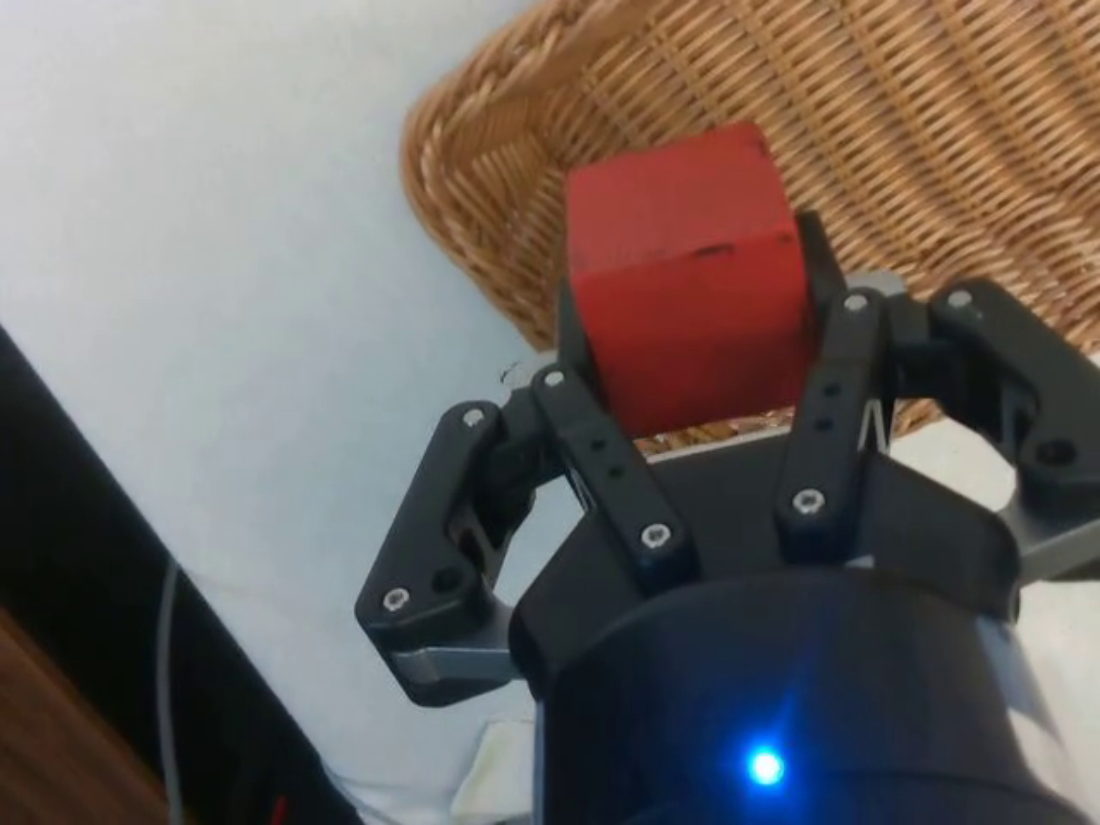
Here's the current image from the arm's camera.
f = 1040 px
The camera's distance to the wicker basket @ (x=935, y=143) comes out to 0.343 m.
